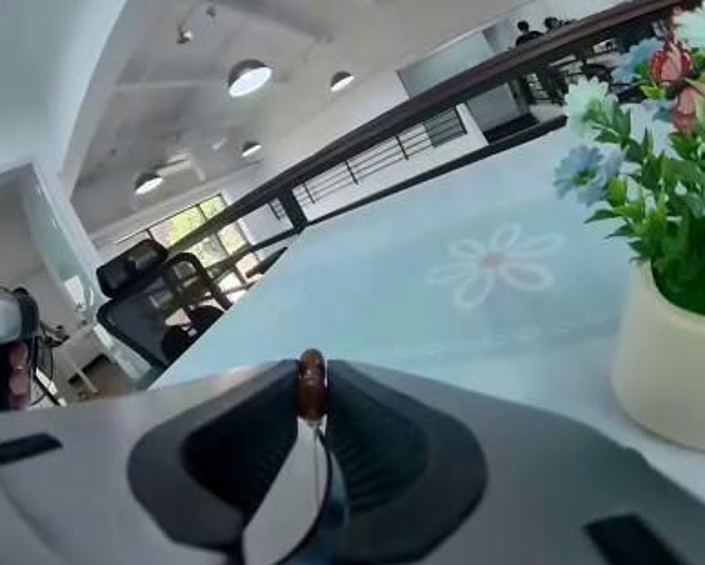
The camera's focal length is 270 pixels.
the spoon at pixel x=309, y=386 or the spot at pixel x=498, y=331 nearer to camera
The spoon at pixel x=309, y=386 is closer.
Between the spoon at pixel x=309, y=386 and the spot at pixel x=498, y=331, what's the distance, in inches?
Best guess: 7.5 in.
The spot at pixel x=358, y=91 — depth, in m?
5.103 m or so.
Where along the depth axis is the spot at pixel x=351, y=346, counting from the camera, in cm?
Its depth is about 31.2 cm.
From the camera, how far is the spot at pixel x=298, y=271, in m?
Close to 0.615 m.
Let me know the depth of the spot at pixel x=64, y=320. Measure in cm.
I'd say 272.2 cm.
